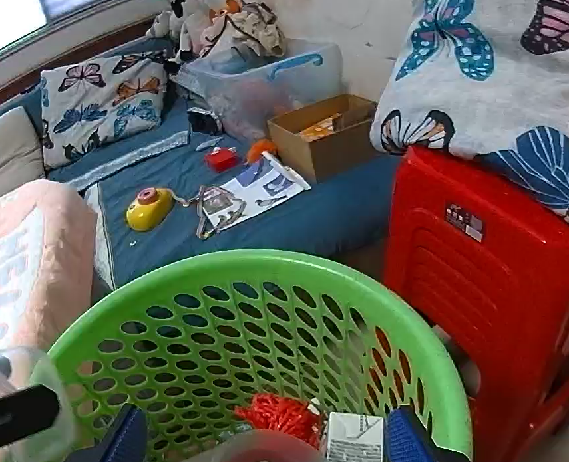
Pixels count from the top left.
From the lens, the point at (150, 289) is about 29.0 centimeters away.
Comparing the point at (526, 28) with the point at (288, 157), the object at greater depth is the point at (288, 157).
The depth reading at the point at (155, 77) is 170.6 centimeters.
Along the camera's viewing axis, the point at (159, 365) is 31.2 centimeters out.
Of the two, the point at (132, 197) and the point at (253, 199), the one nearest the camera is the point at (253, 199).
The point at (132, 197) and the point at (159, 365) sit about 87.7 centimeters from each other.
